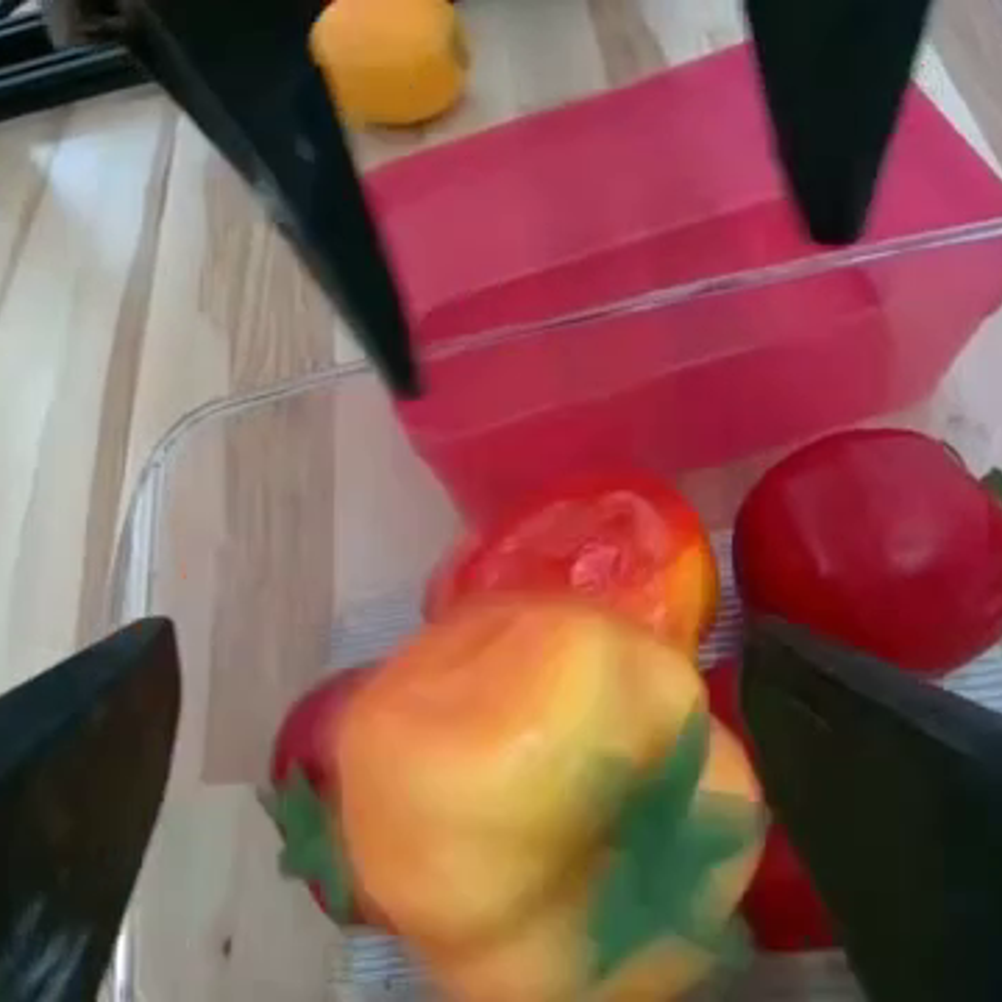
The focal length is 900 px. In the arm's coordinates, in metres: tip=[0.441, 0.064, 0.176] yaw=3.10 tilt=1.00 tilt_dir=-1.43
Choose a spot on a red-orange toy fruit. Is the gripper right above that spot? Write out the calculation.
Red-orange toy fruit: at (519, 766)
Going straight down, the gripper lands at: (515, 791)
Offset right in the image ≈ 0.001 m
Offset up in the image ≈ 0.003 m
Image right, in the arm's axes = (cos(yaw), sin(yaw)) = (cos(3.10), sin(3.10)) = (-0.999, 0.042)
Image up, in the arm's axes = (-sin(yaw), cos(yaw)) = (-0.042, -0.999)
Move = offset right * image right + offset up * image up = 0.001 * (-0.999, 0.042) + 0.003 * (-0.042, -0.999) = (-0.001, -0.003) m
Goal = tip + move = (0.441, 0.064) + (-0.001, -0.003) = (0.440, 0.061) m
Distance to move = sqrt((-0.001)^2 + (-0.003)^2) = 0.003 m
Lined up (within 0.02 m)? 0.003 < 0.02, so yes
